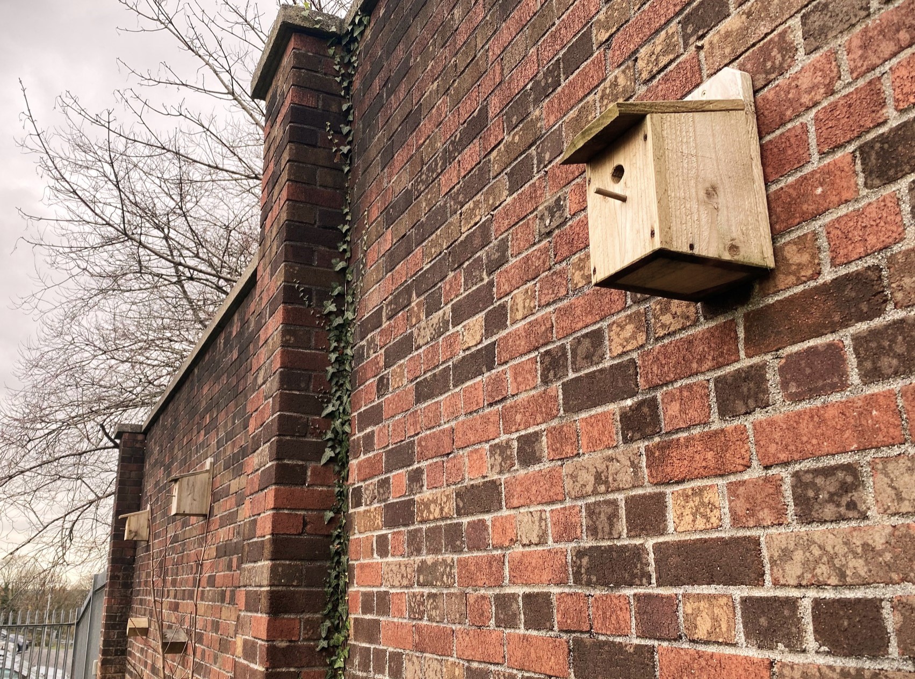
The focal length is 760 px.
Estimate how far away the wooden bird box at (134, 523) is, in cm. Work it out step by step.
Endpoints: (148, 505), (148, 540)
Real span ≈ 34.1 cm
Span in pixels = 540 - 505 = 35 px
Distance from the camera = focal length * real span / span in pixels = 760 * 34.1 / 35 = 740.5 cm
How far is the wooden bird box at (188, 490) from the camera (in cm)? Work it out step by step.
Endpoints: (206, 459), (206, 516)
Real span ≈ 35.2 cm
Span in pixels = 516 - 459 = 57 px
Distance from the camera = focal length * real span / span in pixels = 760 * 35.2 / 57 = 469.3 cm
